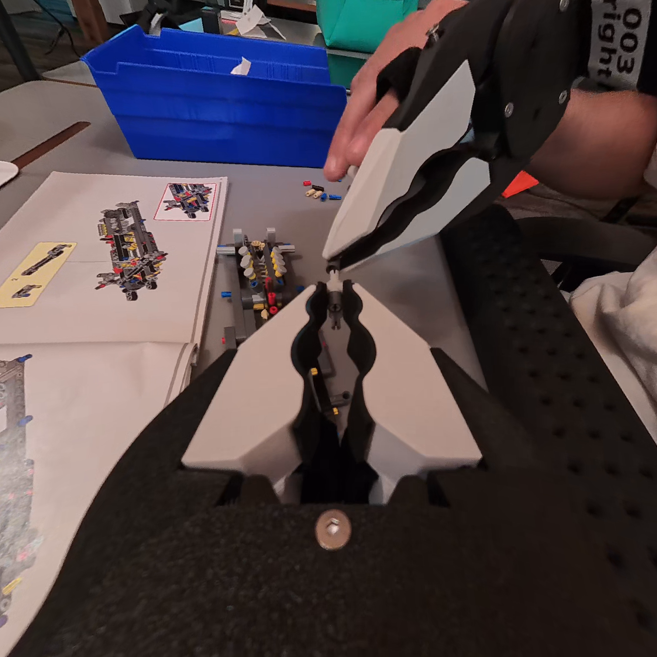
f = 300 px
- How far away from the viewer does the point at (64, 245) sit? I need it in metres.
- 0.281 metres from the camera.
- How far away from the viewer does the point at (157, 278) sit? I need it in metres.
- 0.265 metres from the camera.
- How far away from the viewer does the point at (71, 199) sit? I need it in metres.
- 0.325 metres from the camera.
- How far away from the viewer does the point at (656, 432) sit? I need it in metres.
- 0.214 metres from the camera.
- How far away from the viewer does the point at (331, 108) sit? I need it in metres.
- 0.365 metres from the camera.
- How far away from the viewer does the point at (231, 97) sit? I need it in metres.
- 0.347 metres from the camera.
